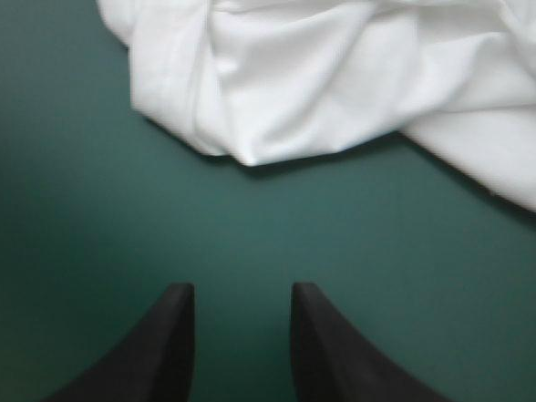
The end-effector-frame vertical offset from the gripper line to the cloth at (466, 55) comes out to 5.6cm up.
With respect to the gripper tips, the lateral displacement of the cloth is 12.7cm right.
Projected onto the approach axis, the distance from the fingertips to the cloth comes to 16.5cm.
